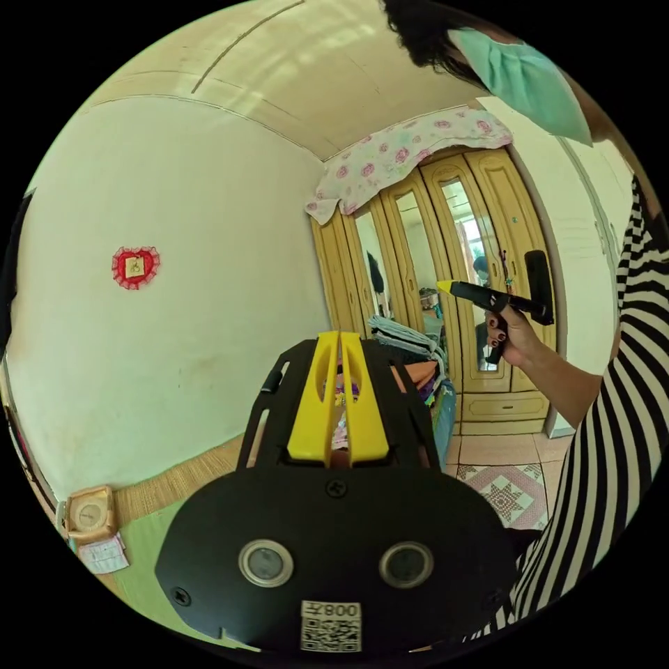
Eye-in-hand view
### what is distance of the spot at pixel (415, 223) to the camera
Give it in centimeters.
139.2 centimeters

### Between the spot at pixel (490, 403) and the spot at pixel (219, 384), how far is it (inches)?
81.9 inches

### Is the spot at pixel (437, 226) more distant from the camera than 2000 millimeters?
no

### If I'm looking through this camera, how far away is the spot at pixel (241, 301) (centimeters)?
131.4 centimeters

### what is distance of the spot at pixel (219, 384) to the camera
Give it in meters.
1.143 meters

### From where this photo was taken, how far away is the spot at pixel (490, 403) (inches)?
50.8 inches

